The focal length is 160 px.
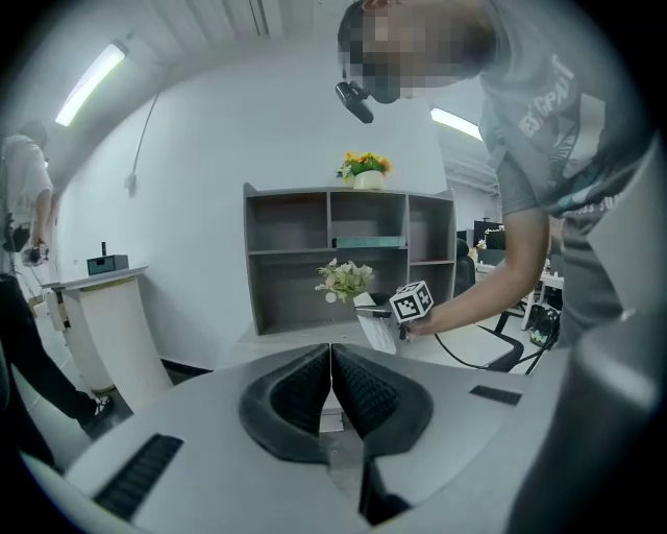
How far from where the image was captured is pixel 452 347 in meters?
0.450

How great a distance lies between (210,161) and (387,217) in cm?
103.3

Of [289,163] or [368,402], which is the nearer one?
[368,402]

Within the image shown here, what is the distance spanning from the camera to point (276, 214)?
0.649 metres

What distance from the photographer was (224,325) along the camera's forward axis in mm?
785

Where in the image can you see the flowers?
[346, 278]

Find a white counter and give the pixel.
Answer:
[104, 314]

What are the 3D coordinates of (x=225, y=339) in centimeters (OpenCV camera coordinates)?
(-64.7, 43.9, 79.5)

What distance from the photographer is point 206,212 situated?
0.704m

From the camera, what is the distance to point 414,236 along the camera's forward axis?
72.5 cm

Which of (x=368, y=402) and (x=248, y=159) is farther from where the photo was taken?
(x=248, y=159)

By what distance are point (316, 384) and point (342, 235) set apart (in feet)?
2.109

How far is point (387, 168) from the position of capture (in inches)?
23.56

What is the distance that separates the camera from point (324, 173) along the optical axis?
0.718 meters

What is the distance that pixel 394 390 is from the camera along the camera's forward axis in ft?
0.176

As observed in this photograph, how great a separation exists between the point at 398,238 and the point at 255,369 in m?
0.592

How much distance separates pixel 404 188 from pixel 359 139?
1.198ft

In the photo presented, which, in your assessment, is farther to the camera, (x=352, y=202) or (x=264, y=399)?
(x=352, y=202)

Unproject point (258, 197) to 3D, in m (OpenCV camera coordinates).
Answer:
(-0.287, -0.272, 0.551)
